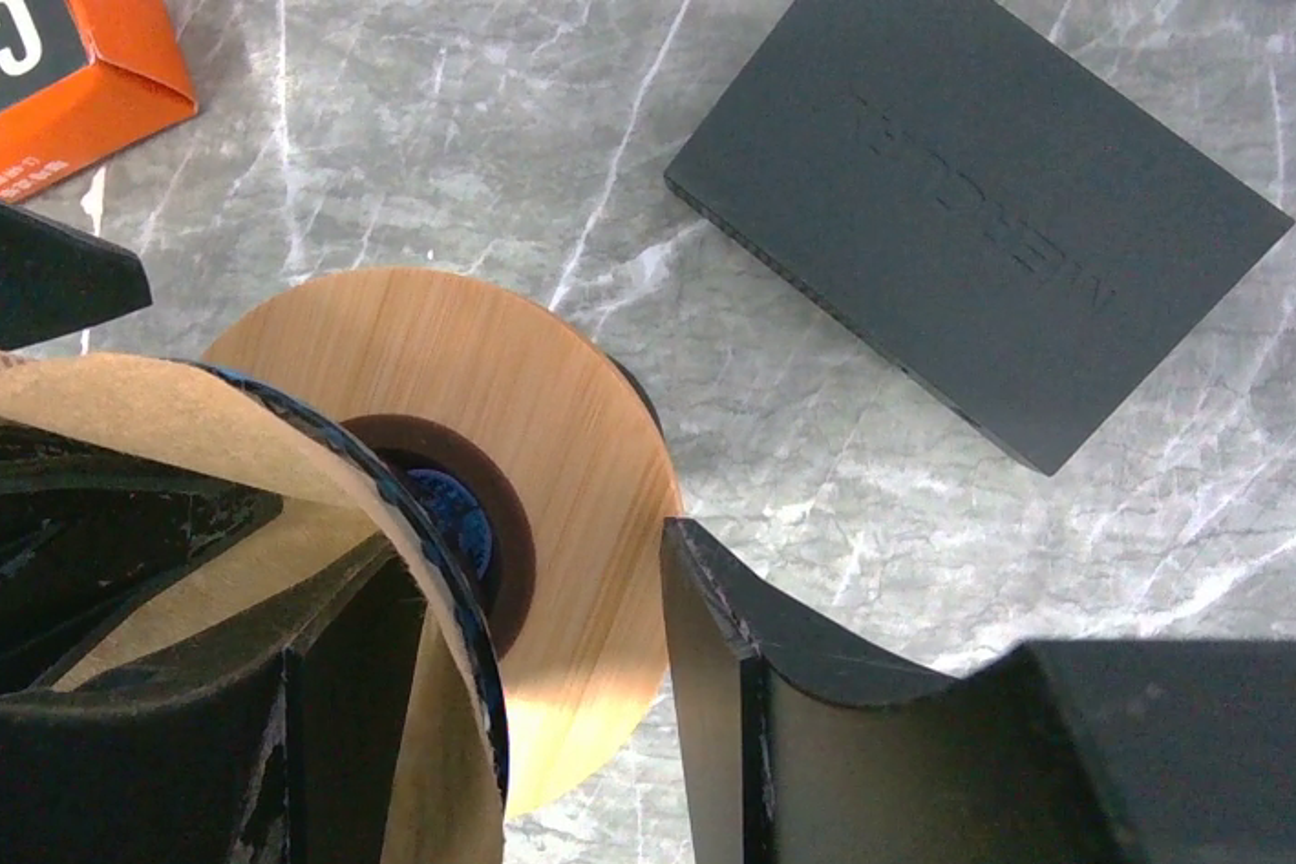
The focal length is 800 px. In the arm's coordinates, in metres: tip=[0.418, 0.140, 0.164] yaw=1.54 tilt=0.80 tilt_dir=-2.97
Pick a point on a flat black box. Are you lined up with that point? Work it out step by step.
Flat black box: at (977, 220)
Spot straight below the gripper: (555, 524)
Gap right in the image ≈ 0.106 m
Gap up in the image ≈ 0.077 m
Image right, in the arm's axes = (cos(yaw), sin(yaw)) = (cos(1.54), sin(1.54)) = (0.031, 1.000)
Image up, in the arm's axes = (-sin(yaw), cos(yaw)) = (-1.000, 0.031)
Move = gap right * image right + gap up * image up = 0.106 * (0.031, 1.000) + 0.077 * (-1.000, 0.031) = (-0.074, 0.108) m
Target = tip + move = (0.418, 0.140) + (-0.074, 0.108) = (0.344, 0.248) m
Length of the move = sqrt((-0.074)^2 + 0.108^2) = 0.131 m
Lined up (within 0.02 m)? 0.131 >= 0.02, so no
